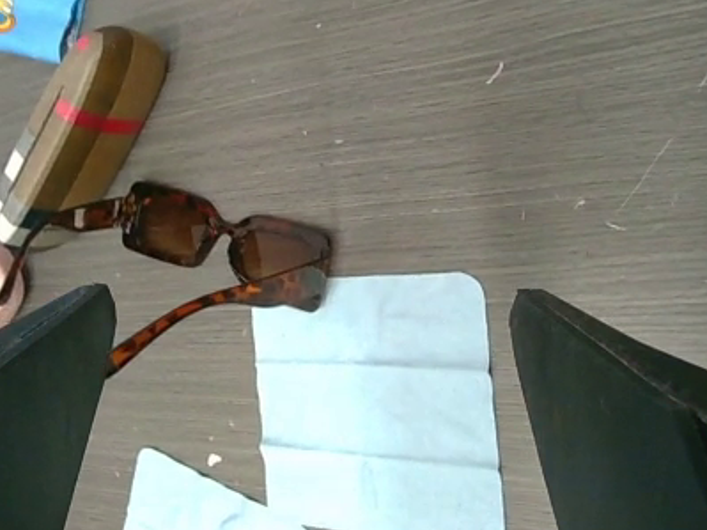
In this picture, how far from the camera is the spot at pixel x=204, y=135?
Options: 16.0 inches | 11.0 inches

16.0 inches

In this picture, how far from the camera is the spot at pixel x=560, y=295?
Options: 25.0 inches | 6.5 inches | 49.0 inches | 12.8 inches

12.8 inches

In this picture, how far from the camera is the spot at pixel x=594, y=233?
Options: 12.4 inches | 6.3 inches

12.4 inches

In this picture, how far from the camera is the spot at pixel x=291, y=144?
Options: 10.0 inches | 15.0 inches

15.0 inches

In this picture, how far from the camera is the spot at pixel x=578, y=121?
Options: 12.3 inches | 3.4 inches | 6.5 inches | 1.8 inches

12.3 inches

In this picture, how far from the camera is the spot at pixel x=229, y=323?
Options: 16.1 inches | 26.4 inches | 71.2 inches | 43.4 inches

16.1 inches

